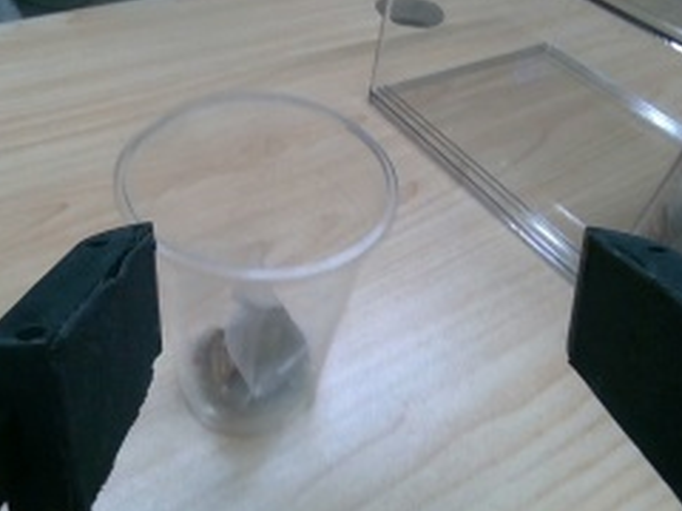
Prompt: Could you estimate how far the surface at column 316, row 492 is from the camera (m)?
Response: 0.195 m

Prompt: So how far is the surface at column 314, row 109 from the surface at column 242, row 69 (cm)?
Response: 19.5 cm

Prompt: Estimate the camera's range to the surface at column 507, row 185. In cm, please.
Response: 28.5 cm

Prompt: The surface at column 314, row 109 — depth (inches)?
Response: 7.0 in

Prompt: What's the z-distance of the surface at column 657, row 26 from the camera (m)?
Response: 0.203 m

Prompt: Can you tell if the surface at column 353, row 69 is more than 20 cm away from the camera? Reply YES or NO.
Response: YES

